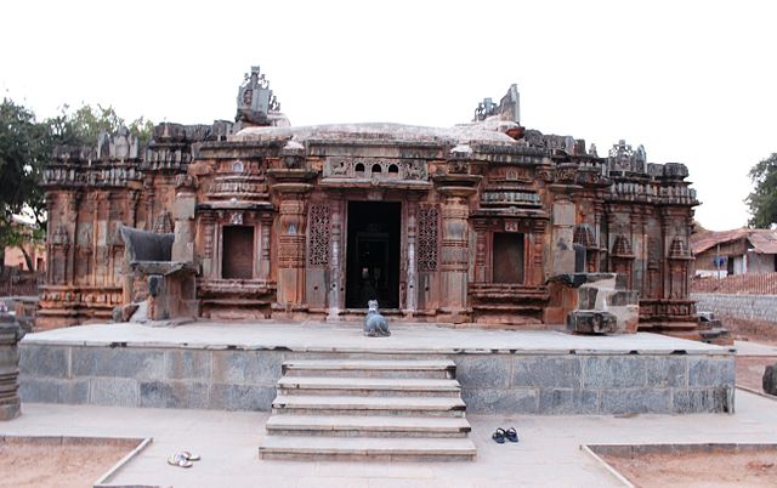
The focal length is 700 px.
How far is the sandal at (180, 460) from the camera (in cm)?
645.3
